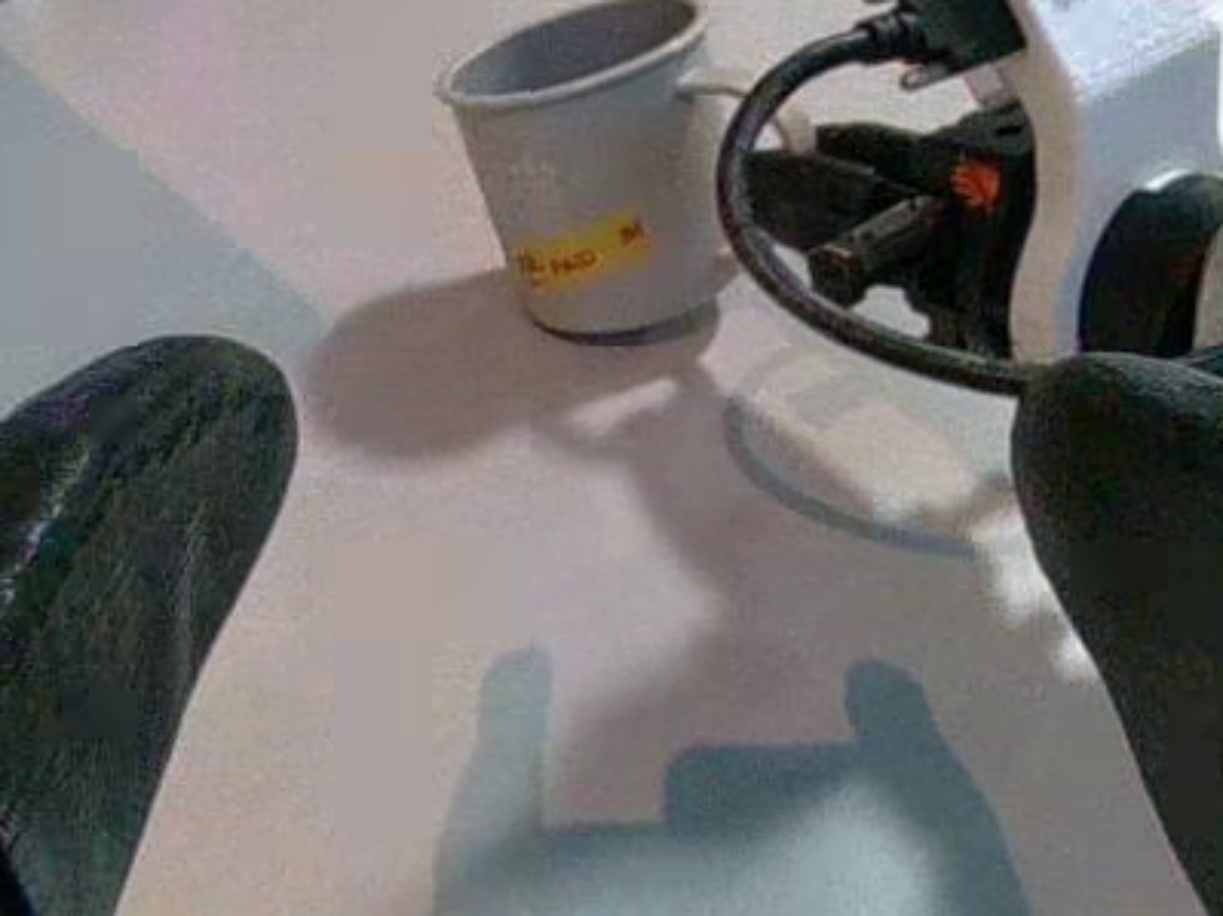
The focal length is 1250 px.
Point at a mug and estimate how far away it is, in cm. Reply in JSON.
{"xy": [586, 114], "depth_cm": 32.9}
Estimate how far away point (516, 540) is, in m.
0.30
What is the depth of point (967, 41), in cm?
23.0
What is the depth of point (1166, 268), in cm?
23.1
